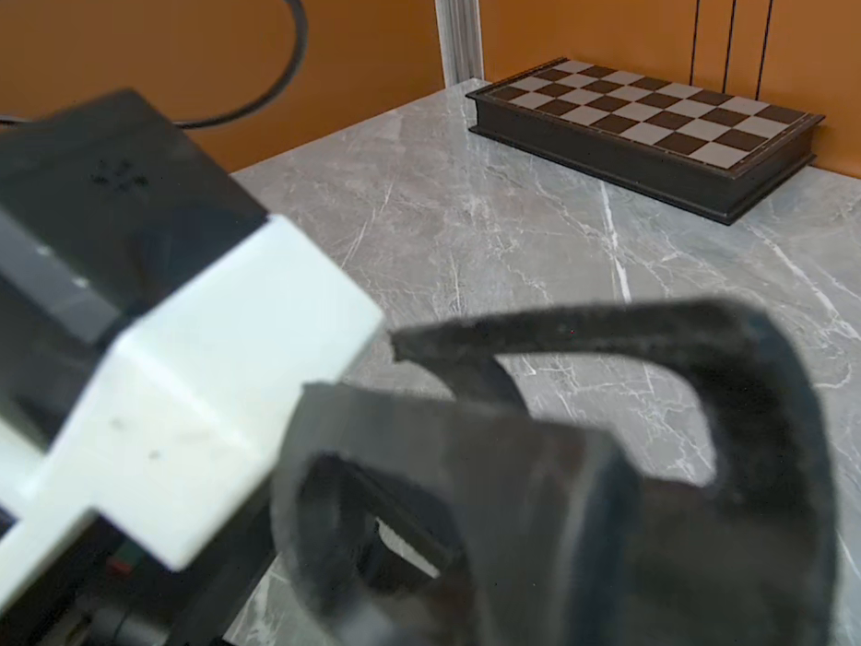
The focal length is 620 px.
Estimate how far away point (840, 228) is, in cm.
47.7
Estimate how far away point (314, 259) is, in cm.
8.3
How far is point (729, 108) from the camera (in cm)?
58.5
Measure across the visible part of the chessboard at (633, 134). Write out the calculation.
True span ≈ 32.8 cm
Opposite edges: (470, 93), (793, 174)
Apparent span = √((793 - 470)² + (174 - 93)²) = 333 px
